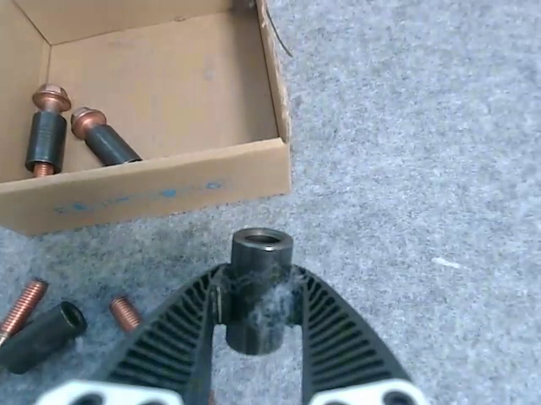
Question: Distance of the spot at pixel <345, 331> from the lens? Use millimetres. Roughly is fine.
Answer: 95

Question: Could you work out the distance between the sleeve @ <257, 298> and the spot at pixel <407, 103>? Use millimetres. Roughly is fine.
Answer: 169

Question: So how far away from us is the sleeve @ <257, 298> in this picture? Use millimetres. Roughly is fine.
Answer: 112

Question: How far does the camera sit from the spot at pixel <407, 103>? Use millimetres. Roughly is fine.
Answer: 230

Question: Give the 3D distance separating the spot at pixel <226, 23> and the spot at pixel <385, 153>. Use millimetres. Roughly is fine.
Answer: 144

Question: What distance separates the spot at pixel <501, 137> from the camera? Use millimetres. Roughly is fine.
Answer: 216

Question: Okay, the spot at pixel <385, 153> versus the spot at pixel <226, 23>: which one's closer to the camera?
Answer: spot at pixel <385, 153>

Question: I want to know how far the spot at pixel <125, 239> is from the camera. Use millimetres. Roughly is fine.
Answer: 210

